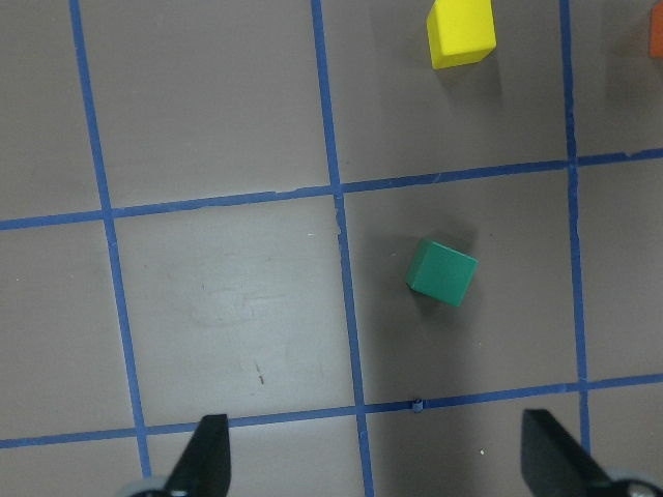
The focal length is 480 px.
Input: What depth would a depth sensor at the camera report for point (188, 216), in centimeters?
Output: ~49.5 centimeters
Input: does point (13, 418) exceed 30 centimeters in distance from the camera
(yes/no)
Output: Yes
Input: So how far is point (489, 172) from point (186, 114), in centimeters?
Output: ~31.2 centimeters
Input: Distance between point (13, 418) and point (492, 268) please
(Unit: centimeters)
Output: ~53.9 centimeters
